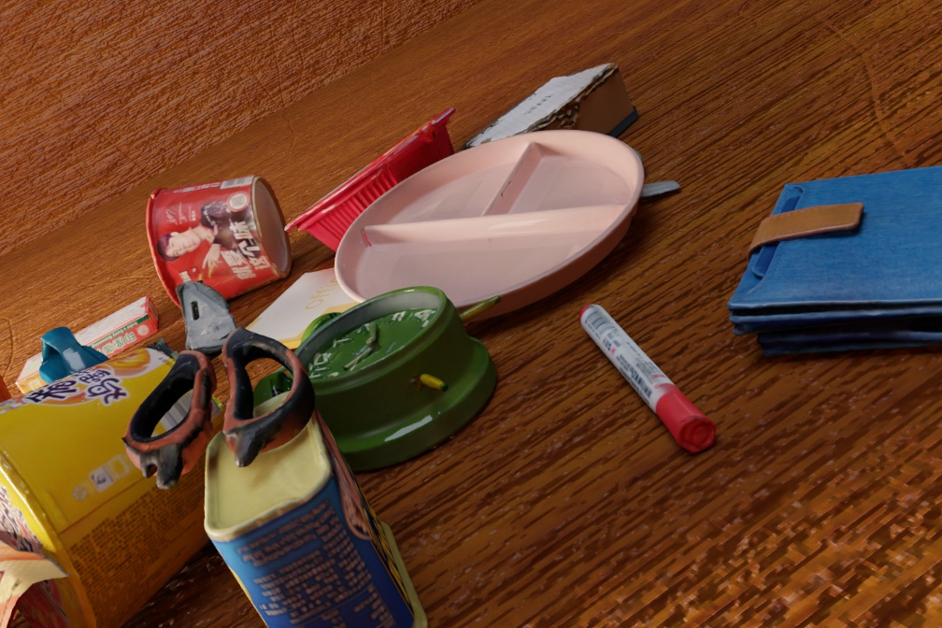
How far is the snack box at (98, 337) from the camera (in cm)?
94.3
